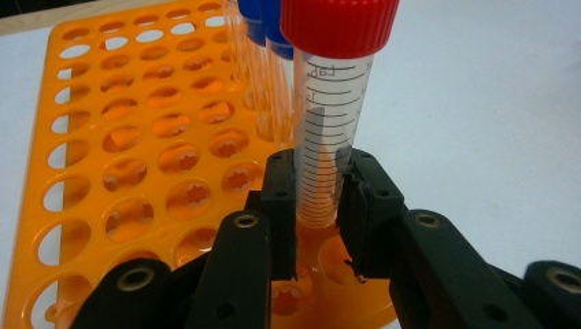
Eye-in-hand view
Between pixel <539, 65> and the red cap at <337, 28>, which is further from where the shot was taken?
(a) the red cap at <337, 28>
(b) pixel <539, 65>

(b)

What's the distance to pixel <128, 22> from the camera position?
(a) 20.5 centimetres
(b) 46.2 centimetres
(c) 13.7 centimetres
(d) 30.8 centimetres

(a)

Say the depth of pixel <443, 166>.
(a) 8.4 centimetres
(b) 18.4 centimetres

(b)

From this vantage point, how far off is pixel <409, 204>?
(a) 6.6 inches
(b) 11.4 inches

(a)

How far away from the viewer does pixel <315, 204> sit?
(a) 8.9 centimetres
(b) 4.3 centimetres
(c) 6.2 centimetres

(a)

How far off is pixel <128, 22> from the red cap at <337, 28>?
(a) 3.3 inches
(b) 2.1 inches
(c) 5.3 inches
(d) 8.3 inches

(d)

